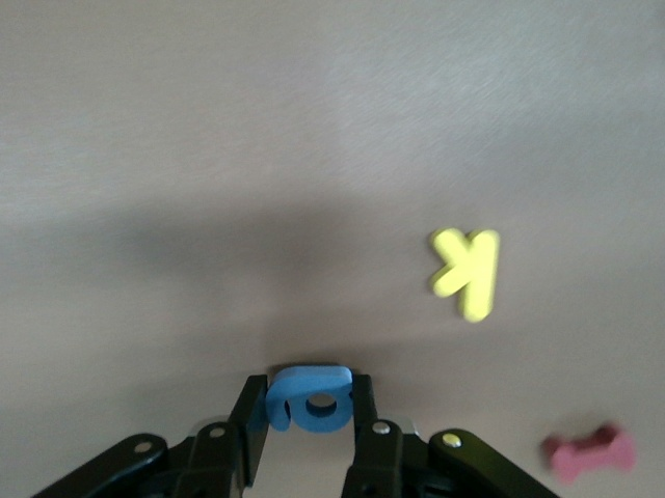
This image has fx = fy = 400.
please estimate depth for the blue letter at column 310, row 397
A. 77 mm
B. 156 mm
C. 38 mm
B

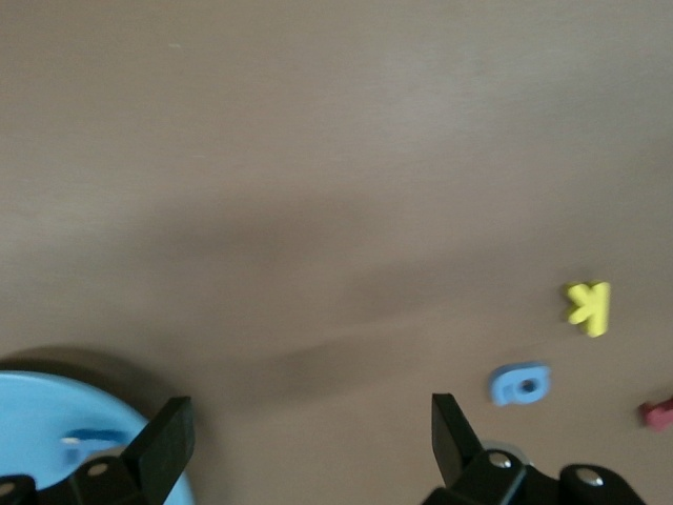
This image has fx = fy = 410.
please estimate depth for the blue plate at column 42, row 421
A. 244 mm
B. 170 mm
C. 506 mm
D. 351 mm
A

